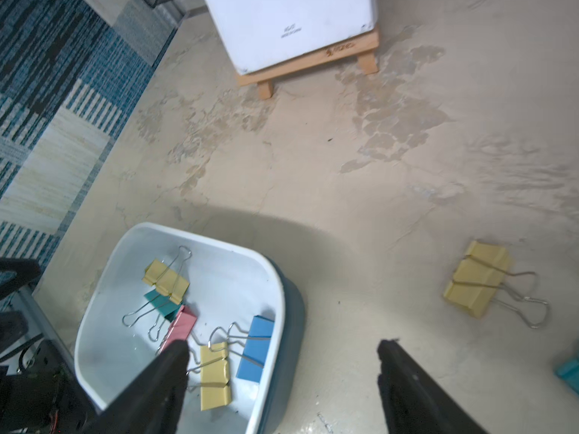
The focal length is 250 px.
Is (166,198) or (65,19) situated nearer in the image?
(166,198)

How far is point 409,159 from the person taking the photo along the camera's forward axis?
0.880 ft

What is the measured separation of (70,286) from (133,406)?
55.1 cm

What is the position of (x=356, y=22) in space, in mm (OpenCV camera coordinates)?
(68, -188, 261)

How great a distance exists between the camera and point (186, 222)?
385mm

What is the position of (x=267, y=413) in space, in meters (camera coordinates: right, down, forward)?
(-0.016, 0.131, 0.183)

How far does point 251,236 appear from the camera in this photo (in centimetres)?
32.3

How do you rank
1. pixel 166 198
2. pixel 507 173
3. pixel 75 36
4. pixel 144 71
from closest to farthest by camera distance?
1. pixel 507 173
2. pixel 166 198
3. pixel 75 36
4. pixel 144 71

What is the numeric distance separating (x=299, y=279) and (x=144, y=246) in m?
0.205

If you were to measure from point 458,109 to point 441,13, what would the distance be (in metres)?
0.138

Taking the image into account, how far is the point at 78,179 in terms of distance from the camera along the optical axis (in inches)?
23.76

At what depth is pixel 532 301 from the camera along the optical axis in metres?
0.193

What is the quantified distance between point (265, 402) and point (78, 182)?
0.682m

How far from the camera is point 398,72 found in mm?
310

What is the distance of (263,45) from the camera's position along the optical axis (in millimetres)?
303

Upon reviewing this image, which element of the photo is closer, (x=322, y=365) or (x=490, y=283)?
(x=490, y=283)

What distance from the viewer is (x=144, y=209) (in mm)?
445

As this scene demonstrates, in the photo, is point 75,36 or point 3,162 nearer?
point 3,162

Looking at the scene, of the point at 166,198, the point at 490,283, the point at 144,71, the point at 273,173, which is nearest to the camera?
the point at 490,283

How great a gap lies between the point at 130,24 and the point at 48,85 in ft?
0.796

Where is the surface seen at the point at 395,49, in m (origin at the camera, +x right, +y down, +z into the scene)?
(0.134, -0.198, 0.323)

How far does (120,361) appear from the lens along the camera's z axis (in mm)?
292

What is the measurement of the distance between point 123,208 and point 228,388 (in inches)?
15.14
